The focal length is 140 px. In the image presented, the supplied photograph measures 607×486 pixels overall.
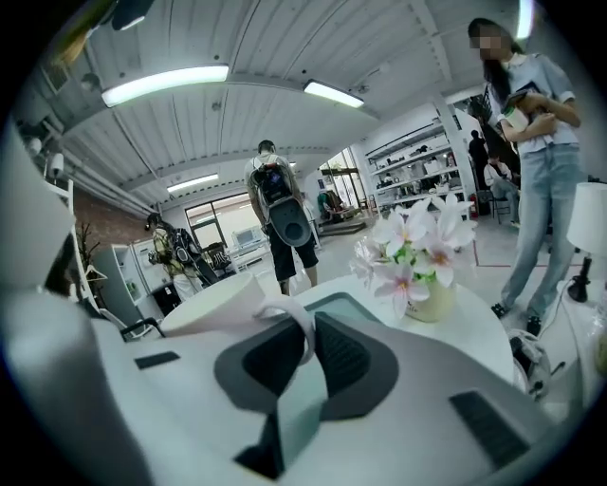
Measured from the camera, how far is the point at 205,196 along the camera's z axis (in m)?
3.93

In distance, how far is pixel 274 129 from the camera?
2.54m

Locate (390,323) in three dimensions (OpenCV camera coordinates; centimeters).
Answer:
(15.0, 14.7, 21.8)

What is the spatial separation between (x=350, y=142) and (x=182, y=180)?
15.700 feet

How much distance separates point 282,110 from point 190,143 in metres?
1.79

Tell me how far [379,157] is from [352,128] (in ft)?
3.66

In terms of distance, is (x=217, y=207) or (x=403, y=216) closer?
(x=403, y=216)

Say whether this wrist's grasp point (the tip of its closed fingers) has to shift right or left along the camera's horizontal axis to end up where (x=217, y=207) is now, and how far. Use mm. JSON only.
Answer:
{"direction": "left", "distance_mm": 2934}

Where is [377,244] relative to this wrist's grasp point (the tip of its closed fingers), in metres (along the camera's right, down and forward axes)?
(0.114, -0.049, 0.101)

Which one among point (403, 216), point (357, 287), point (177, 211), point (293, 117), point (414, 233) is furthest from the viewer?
point (177, 211)

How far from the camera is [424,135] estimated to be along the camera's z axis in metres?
2.00

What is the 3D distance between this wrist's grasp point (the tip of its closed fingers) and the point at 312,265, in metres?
1.38

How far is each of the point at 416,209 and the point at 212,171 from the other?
4279 millimetres

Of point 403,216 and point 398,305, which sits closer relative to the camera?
point 398,305

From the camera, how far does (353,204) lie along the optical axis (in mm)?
5909

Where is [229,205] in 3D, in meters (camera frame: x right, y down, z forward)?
(-2.608, -1.217, 4.360)

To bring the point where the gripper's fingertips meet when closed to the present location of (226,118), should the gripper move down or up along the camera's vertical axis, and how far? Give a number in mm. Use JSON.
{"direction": "up", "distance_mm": 2096}

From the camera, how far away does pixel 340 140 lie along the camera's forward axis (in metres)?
3.81

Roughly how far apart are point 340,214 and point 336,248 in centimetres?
246.0

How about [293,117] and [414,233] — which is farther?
[293,117]

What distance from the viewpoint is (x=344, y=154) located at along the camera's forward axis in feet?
17.60

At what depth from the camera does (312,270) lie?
151.0 centimetres

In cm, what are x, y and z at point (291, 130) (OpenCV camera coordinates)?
(-35.2, -251.8, 275.0)

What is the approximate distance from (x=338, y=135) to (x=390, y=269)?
4587 mm

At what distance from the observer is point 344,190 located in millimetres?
5710

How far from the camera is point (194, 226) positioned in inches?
155.06

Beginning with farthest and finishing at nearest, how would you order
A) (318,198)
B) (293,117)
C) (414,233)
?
(318,198)
(293,117)
(414,233)
